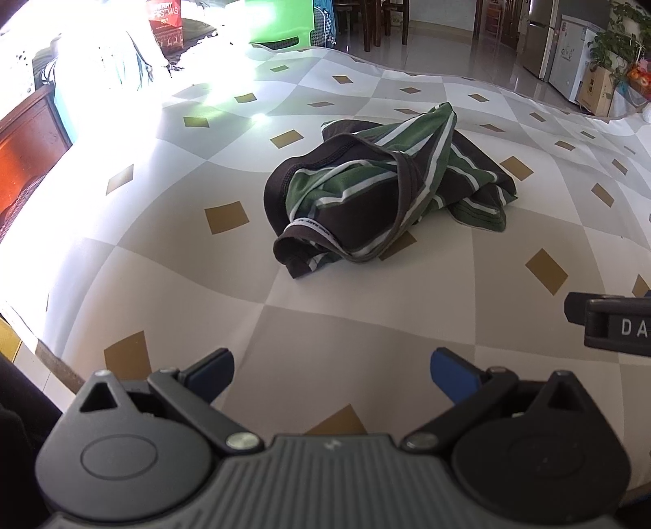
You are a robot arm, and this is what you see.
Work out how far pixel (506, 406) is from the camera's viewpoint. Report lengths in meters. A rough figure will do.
That's 0.08 m.
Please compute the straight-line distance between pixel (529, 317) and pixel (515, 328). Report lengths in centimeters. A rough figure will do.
2 cm
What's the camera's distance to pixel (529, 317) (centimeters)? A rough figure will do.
Roughly 22 cm.
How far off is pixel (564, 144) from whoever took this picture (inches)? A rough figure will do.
Roughly 17 in from the viewpoint.
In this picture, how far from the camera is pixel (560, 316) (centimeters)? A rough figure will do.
That's 22 cm.
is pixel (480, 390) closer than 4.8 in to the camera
yes
